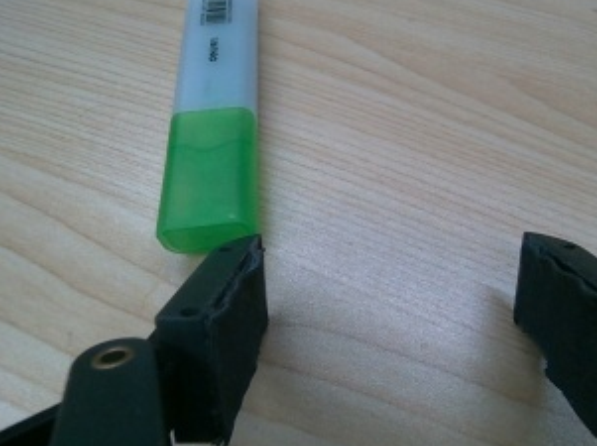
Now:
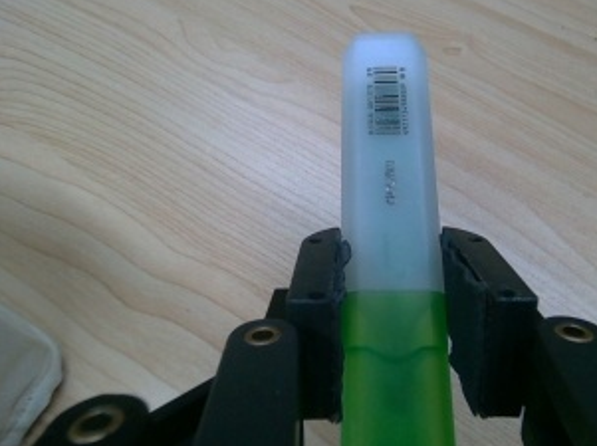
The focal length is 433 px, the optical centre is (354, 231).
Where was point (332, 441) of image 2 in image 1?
[100, 294]
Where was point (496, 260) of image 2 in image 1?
on the gripper
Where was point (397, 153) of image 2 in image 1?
moved
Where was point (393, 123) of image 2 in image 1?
moved
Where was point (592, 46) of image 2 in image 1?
out of view
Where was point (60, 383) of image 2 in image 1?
out of view
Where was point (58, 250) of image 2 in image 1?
out of view
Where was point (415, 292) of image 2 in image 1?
moved
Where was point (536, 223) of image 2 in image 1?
[358, 49]
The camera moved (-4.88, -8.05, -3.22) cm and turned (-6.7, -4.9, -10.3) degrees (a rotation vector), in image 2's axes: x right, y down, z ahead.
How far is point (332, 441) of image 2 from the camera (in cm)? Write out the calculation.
Match in image 1: (100, 294)
Lens distortion: small
Without the rotation = (100, 294) rotated by (6.7, 4.9, 10.3) degrees = (146, 201)
Parallax in y = 201 − 441 = -240 px
Pixels from centre = 201 − 231 = -30 px
Depth = (focal length × move down − pixels from centre × move ahead) ÷ parallax = (433 × (-8.05) − (-30) × (-3.22)) ÷ (-240) = (-3485.65 − 96.6) ÷ (-240) = -3582.25 ÷ (-240) = 14.9 cm
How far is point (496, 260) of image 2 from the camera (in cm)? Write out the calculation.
Match in image 1: it moves with the camera, so can't triangulate
Depth by eye ≈ 8.0 cm
